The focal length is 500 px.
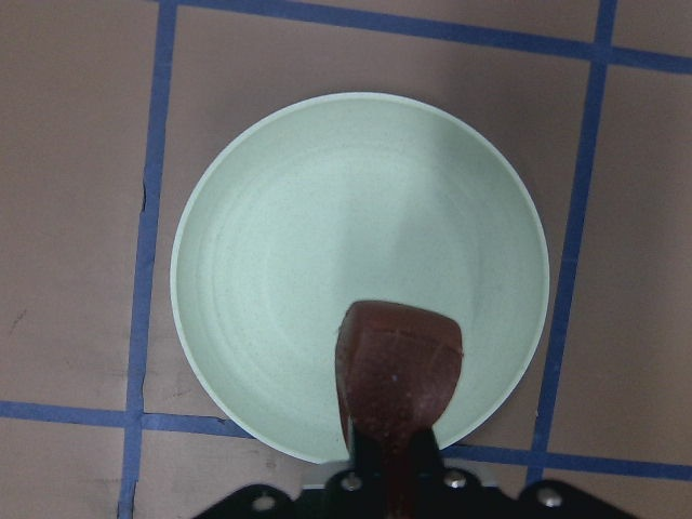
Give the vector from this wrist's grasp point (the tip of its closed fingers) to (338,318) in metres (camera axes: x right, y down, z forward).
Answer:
(-0.019, -0.024, 0.128)

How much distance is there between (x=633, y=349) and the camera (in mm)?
299

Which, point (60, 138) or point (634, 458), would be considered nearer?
point (60, 138)

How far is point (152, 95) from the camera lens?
0.906 ft

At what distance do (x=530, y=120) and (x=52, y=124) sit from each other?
0.267m

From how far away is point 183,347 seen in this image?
262 millimetres

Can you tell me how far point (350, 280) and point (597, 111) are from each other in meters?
0.171

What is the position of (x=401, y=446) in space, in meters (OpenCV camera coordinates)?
(0.013, 0.050, 0.132)

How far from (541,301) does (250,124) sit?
18.7 centimetres

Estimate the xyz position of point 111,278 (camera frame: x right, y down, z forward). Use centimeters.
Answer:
(-13.6, 1.1, 28.5)

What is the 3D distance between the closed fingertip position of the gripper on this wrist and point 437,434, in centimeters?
13.1

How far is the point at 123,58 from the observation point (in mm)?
274

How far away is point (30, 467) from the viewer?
29.4cm

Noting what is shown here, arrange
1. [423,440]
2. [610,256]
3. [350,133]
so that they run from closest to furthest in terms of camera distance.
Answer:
[423,440] < [350,133] < [610,256]

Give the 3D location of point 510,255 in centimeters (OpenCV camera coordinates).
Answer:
(8.9, -0.2, 27.9)

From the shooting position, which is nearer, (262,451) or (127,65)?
(127,65)

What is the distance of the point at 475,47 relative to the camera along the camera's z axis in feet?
0.916

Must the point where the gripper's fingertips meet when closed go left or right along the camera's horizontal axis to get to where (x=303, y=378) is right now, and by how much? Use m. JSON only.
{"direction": "left", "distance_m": 0.039}

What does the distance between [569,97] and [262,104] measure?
0.569 feet

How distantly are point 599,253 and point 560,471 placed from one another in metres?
0.135

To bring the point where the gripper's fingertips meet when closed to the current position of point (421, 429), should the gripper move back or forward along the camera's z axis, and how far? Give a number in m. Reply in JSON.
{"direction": "back", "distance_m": 0.019}

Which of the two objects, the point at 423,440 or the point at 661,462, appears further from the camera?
the point at 661,462

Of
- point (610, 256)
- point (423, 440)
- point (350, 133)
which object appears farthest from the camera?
point (610, 256)

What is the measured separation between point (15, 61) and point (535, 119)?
0.290 meters

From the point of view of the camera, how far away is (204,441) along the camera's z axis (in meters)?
0.296

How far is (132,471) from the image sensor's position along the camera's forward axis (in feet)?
0.971

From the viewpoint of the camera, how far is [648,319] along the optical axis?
0.297 m
